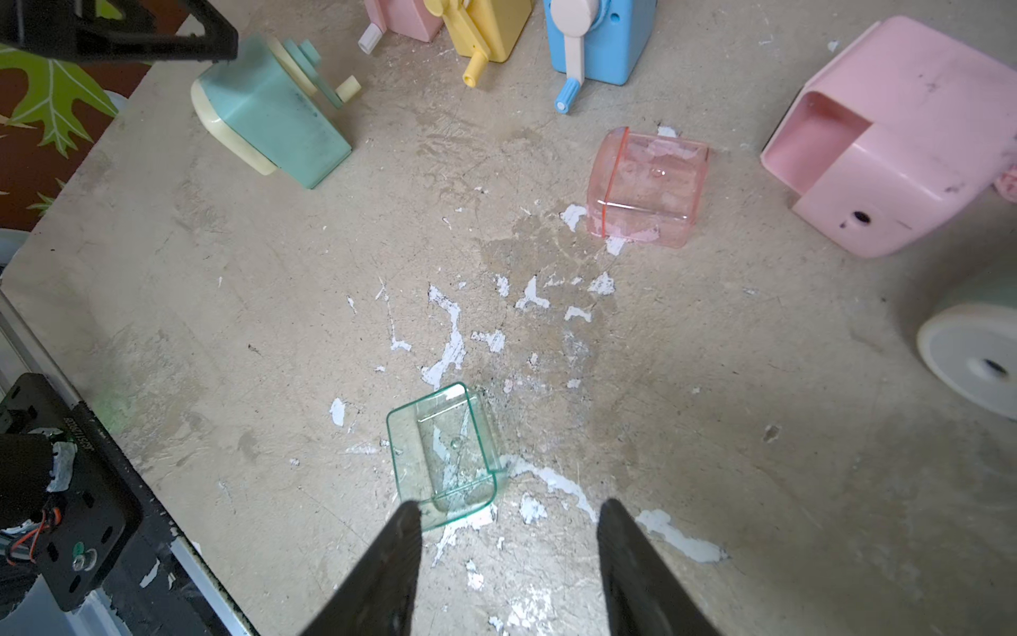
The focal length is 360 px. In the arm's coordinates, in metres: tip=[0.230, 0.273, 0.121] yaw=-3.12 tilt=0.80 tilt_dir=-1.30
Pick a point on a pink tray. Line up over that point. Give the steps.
Pink tray: pixel (647, 188)
Spot straight below the gripper: (556, 478)
Error right in the picture ~ 0.058 m
Error up in the picture ~ 0.143 m
Picture right, in the arm's axes = (cos(yaw), sin(yaw)) = (cos(-3.12), sin(-3.12)) = (-1.000, -0.022)
Picture up, in the arm's axes = (-sin(yaw), cos(yaw)) = (0.022, -1.000)
Move = error right * picture right + error up * picture up = 0.058 * (-1.000, -0.022) + 0.143 * (0.022, -1.000) = (-0.055, -0.144) m
Target = tip + move = (0.230, 0.273) + (-0.055, -0.144) = (0.175, 0.129) m
Distance to move = sqrt((-0.055)**2 + (-0.144)**2) = 0.154 m
Lined up before moving (within 0.02 m)? 0.154 >= 0.02, so no
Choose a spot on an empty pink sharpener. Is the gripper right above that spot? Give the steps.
Empty pink sharpener: pixel (903, 137)
Spot straight below the gripper: (556, 478)
Error right in the picture ~ 0.153 m
Error up in the picture ~ 0.131 m
Picture right, in the arm's axes = (cos(yaw), sin(yaw)) = (cos(-3.12), sin(-3.12)) = (-1.000, -0.022)
Picture up, in the arm's axes = (-sin(yaw), cos(yaw)) = (0.022, -1.000)
Move = error right * picture right + error up * picture up = 0.153 * (-1.000, -0.022) + 0.131 * (0.022, -1.000) = (-0.150, -0.134) m
Target = tip + move = (0.230, 0.273) + (-0.150, -0.134) = (0.080, 0.139) m
Distance to move = sqrt((-0.150)**2 + (-0.134)**2) = 0.201 m
Lined up (within 0.02 m)? 0.201 >= 0.02, so no
